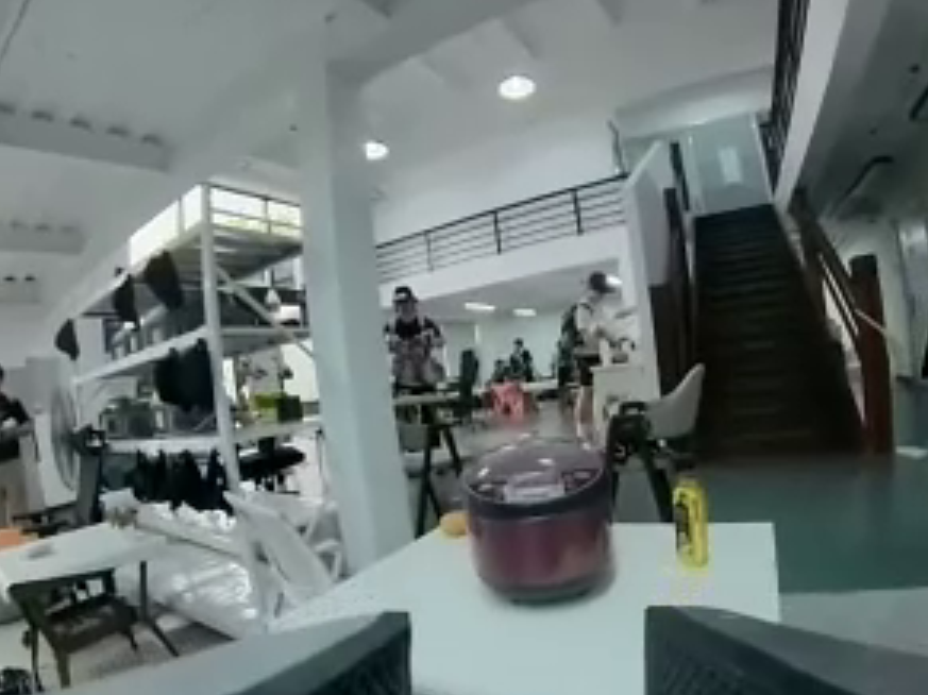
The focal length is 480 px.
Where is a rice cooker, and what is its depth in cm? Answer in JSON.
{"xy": [540, 527], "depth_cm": 67.1}
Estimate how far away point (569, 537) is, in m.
0.681
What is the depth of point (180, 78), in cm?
195.0
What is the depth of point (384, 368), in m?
2.059
